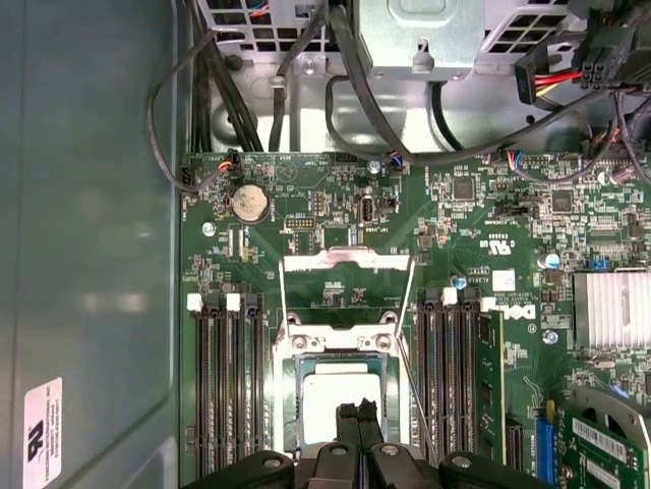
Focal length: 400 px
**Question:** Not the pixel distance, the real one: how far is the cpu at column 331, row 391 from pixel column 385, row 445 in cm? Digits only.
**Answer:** 11.4

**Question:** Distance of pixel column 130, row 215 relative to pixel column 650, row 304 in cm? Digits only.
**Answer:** 27.4

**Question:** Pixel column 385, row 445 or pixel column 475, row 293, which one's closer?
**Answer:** pixel column 385, row 445

